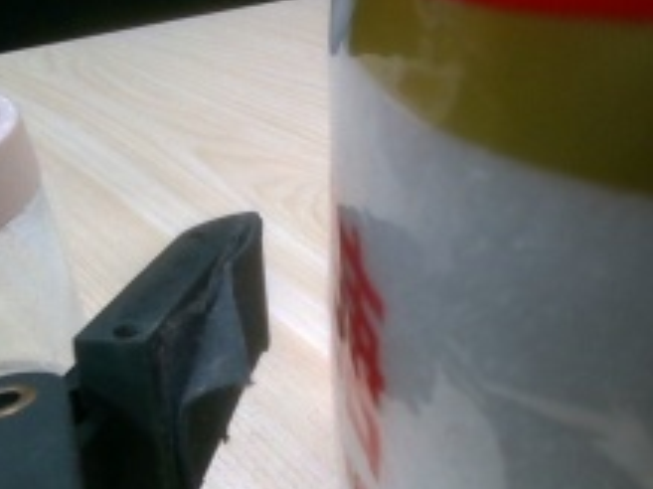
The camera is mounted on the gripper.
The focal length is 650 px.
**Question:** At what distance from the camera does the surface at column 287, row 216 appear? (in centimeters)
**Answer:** 29.3 centimeters

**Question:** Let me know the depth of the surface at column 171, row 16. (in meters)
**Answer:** 0.647 meters

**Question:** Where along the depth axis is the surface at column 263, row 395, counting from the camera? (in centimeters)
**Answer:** 20.3 centimeters

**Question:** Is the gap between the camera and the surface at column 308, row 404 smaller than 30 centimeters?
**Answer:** Yes

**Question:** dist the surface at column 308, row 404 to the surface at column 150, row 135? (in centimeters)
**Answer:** 23.5 centimeters

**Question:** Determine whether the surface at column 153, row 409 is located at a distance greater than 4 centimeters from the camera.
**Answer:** Yes

